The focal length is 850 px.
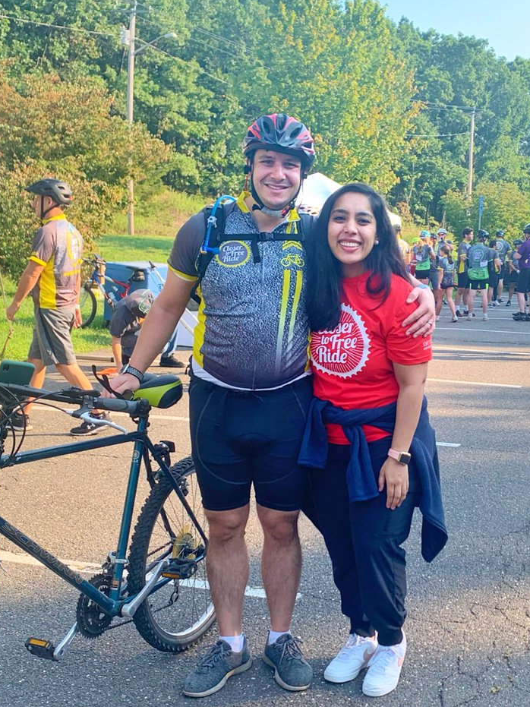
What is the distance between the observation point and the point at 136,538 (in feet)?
10.6

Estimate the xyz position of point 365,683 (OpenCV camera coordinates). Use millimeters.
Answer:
(382, 1254, 3205)

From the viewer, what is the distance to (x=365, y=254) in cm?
301

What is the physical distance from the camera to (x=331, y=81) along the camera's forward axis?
120 ft

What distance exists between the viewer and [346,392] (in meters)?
3.08

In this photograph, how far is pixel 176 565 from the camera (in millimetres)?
3449

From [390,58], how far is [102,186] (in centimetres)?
2857

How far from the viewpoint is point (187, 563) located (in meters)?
3.48

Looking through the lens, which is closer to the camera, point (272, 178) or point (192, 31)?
point (272, 178)

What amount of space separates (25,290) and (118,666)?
13.7ft

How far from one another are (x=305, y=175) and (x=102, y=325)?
1075cm

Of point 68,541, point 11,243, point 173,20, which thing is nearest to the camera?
point 68,541

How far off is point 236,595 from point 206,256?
52.4 inches

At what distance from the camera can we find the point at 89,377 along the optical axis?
897 centimetres

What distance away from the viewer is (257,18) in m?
58.9

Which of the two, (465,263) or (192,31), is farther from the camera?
(192,31)

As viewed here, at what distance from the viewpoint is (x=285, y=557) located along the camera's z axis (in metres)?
3.29

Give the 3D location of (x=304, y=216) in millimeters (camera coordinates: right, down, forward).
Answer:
(146, -513, 3187)

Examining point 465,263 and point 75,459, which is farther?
point 465,263

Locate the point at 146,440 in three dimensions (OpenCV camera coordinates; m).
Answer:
(-0.45, 0.33, 3.24)

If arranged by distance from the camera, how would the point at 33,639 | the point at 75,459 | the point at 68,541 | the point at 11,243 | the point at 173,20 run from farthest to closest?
the point at 173,20 → the point at 11,243 → the point at 75,459 → the point at 68,541 → the point at 33,639

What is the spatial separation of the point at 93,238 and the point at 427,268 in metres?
7.50

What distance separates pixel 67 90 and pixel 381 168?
78.2 feet
